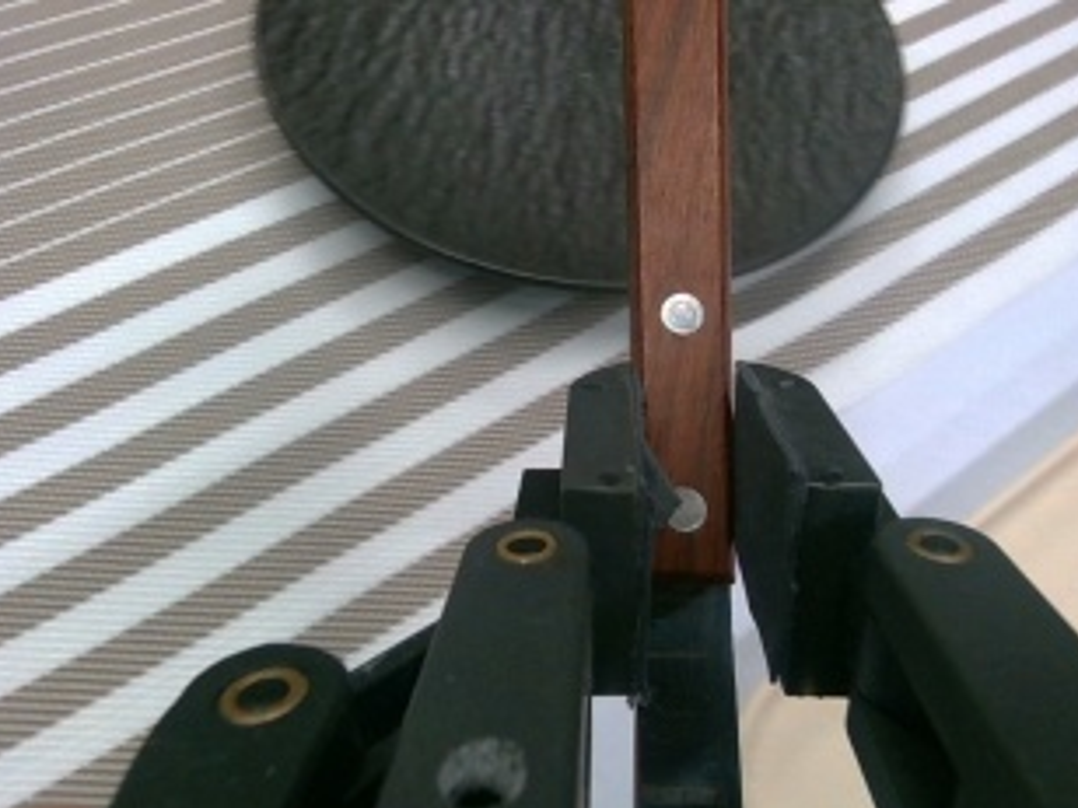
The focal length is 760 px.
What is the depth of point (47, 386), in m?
0.20
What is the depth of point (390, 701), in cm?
6.8
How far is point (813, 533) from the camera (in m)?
0.08
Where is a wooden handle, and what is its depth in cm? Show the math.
Position in the image: (694, 431)
Edges: (633, 291), (727, 289)
Span in pixels = √((727 - 633)² + (291 - 289)²) = 94 px
Real span ≈ 1.2 cm
Distance from the camera = focal length × real span / span in pixels = 760 × 1.2 / 94 = 9.7 cm
